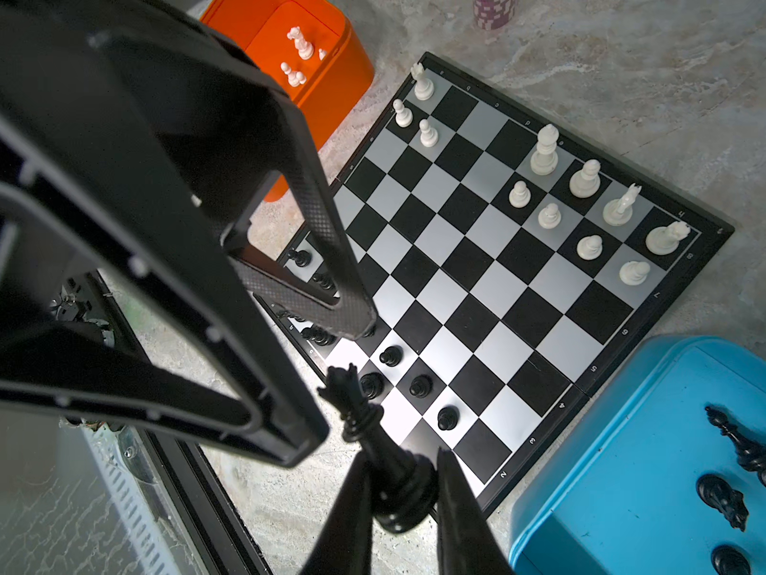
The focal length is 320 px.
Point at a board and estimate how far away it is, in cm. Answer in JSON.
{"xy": [519, 322], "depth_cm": 24.6}
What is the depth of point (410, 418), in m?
0.262
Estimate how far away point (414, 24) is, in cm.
33.6
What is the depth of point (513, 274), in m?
0.253
